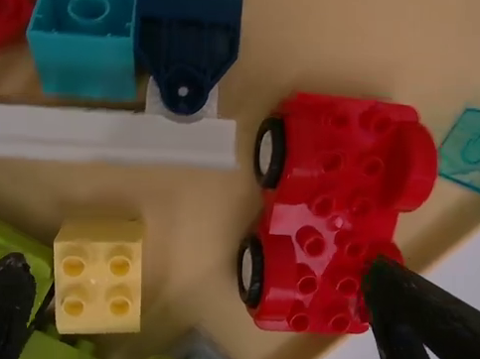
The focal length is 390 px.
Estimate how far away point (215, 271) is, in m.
0.17
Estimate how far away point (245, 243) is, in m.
0.16
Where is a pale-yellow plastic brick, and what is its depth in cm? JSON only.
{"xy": [97, 280], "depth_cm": 14.4}
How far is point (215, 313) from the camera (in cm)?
17.4
